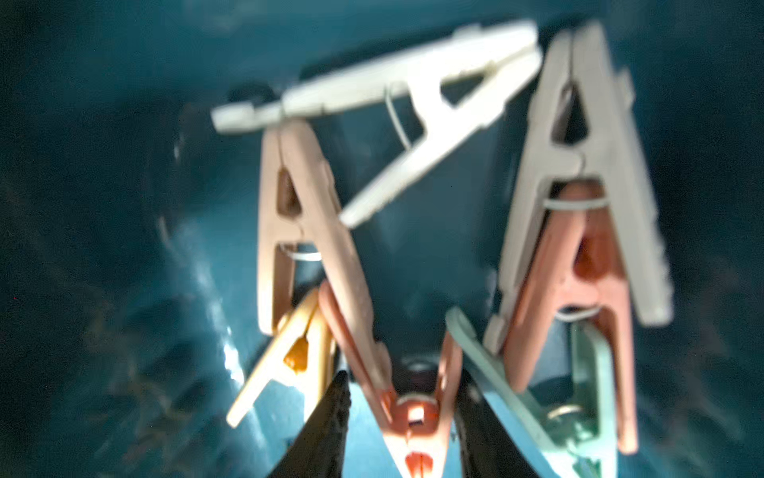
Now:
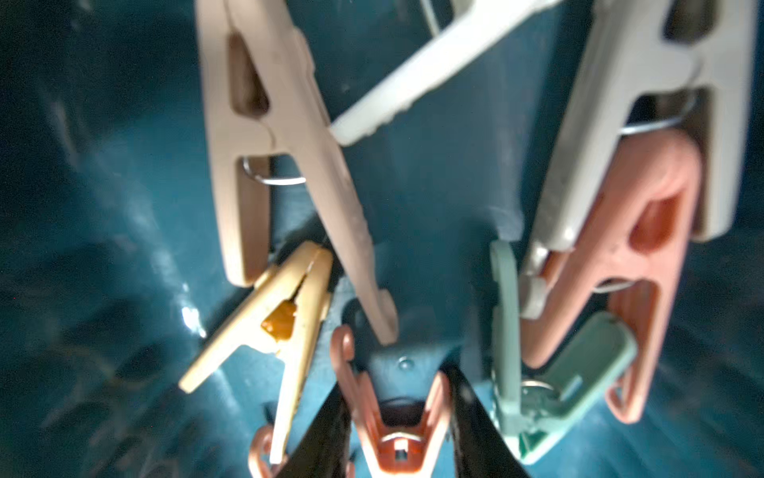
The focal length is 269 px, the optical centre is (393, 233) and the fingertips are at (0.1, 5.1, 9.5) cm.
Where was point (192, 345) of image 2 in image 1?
[230, 382]
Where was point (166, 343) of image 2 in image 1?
[212, 378]
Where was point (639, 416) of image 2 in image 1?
[636, 445]
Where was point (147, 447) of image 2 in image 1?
[187, 477]
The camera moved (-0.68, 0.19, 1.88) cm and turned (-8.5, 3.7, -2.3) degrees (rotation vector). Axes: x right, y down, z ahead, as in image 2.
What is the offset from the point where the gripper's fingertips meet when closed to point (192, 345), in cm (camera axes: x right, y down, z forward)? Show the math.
Match in image 1: (230, 382)
Lens distortion: small
Corrected for the turn = (230, 382) rotated by (8.5, -3.7, 2.3) degrees = (212, 332)
Parallax in x = 212 − 192 = 20 px
Pixels from centre = 212 − 393 = -181 px
Depth = (focal length × move right − pixels from centre × move ahead) / parallax = (269 × (-0.68) − (-181) × 1.88) / 20 = (-182.92 − (-340.28)) / 20 = 157.36 / 20 = 7.9 cm
Right of the camera ≈ -5.9 cm
Down from the camera ≈ 3.1 cm
From the fingertips = (right, down, depth) − fingertips = (-5.9, 3.1, 7.9) − (0.1, 5.1, 9.5) = (-6.0, -2.0, -1.6) cm
If I closed now, would that point be between the fingertips? no
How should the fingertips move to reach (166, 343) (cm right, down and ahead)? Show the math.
Match in image 1: (212, 378)
Lens distortion: small
Corrected for the turn = (212, 378) rotated by (8.5, -3.7, 2.3) degrees = (194, 328)
Parallax in x = 194 − 166 = 28 px
Pixels from centre = 194 − 393 = -199 px
Depth = (focal length × move right − pixels from centre × move ahead) / parallax = (269 × (-0.68) − (-199) × 1.88) / 28 = (-182.92 − (-374.12)) / 28 = 191.2 / 28 = 6.8 cm
Right of the camera ≈ -5.8 cm
Down from the camera ≈ 2.6 cm
From the fingertips = (right, down, depth) − fingertips = (-5.8, 2.6, 6.8) − (0.1, 5.1, 9.5) = (-5.9, -2.5, -2.7) cm
If I closed now, would that point be between the fingertips? no
